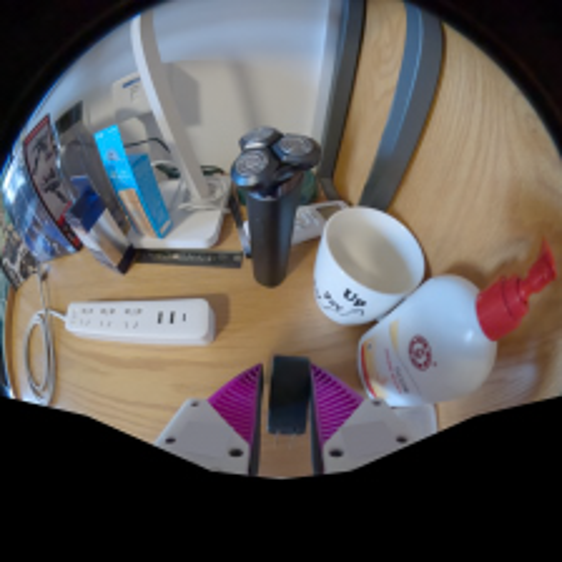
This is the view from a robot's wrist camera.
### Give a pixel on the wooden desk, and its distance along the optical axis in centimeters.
column 151, row 377, 18.6 centimeters

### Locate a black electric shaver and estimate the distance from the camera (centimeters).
column 269, row 201, 14.4 centimeters

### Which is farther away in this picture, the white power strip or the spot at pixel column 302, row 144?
For the white power strip versus the spot at pixel column 302, row 144, the deeper object is the white power strip.

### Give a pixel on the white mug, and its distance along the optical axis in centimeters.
column 367, row 262, 21.5 centimeters

